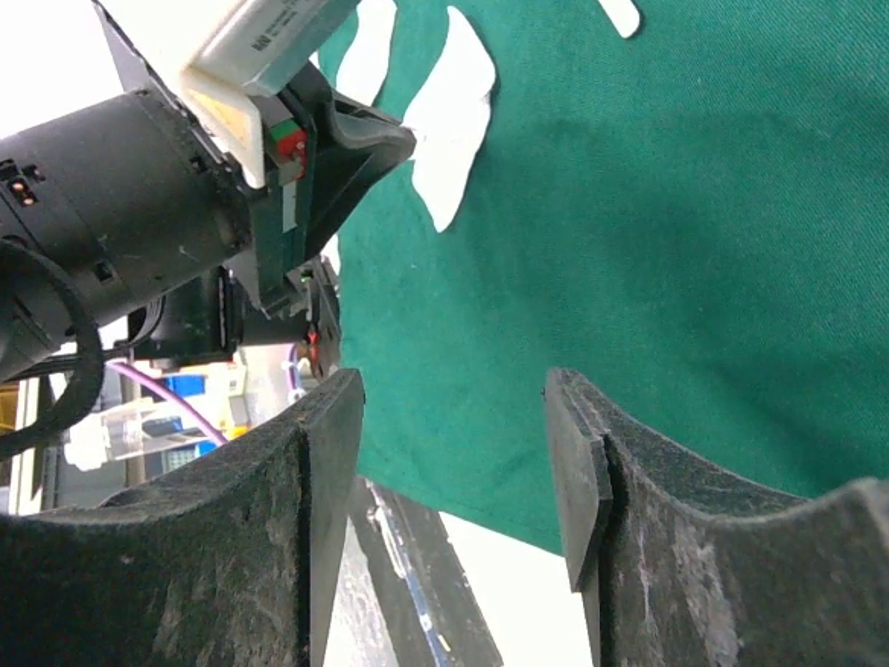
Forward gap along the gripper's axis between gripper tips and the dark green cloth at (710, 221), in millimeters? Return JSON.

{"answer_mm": 44}

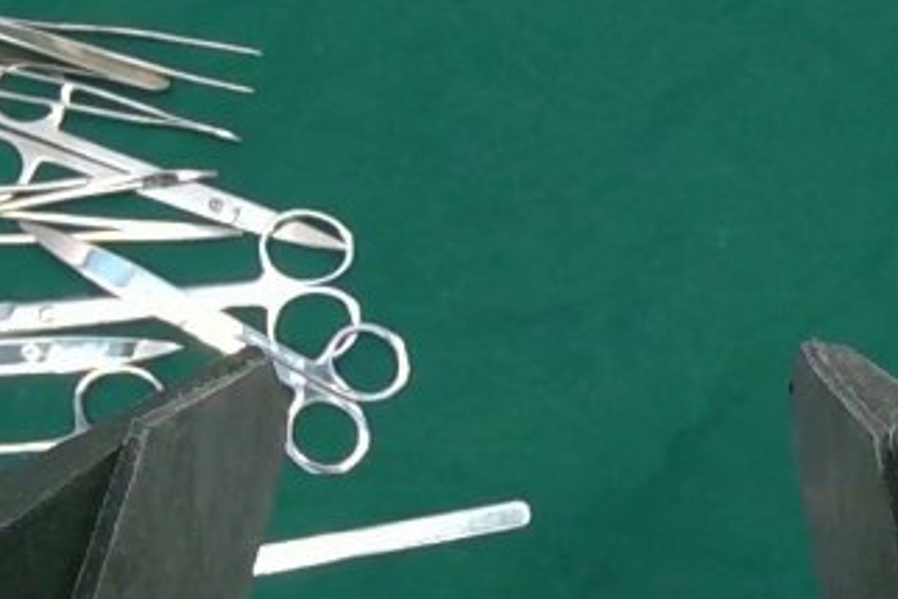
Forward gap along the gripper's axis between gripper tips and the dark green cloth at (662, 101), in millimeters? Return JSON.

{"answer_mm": 230}

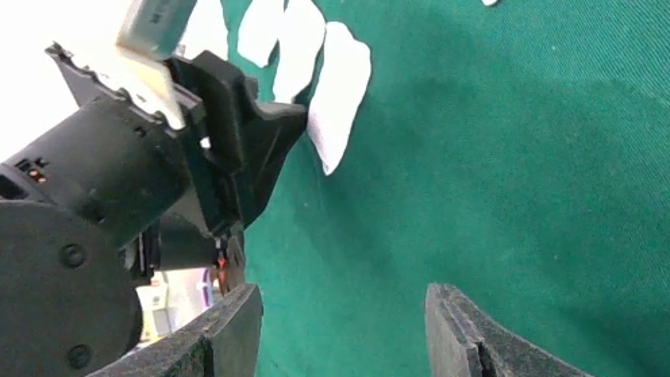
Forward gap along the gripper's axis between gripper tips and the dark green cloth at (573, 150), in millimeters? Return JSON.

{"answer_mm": 38}

